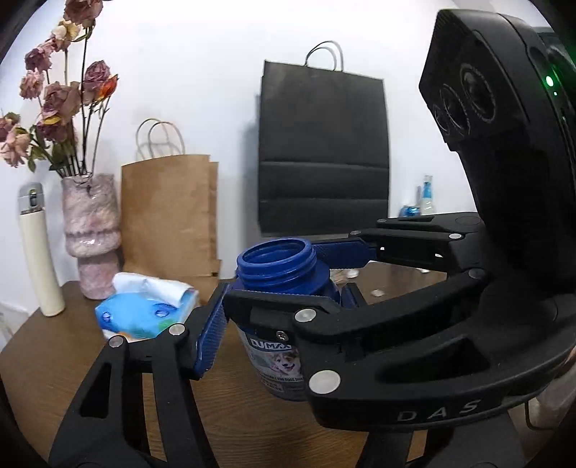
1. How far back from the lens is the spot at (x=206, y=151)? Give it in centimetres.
41.4
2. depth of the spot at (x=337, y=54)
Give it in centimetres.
44.6
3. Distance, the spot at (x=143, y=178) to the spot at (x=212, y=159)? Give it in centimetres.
14.7
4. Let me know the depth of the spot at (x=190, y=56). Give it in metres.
0.348
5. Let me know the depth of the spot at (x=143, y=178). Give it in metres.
0.343
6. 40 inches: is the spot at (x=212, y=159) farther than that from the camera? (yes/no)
No
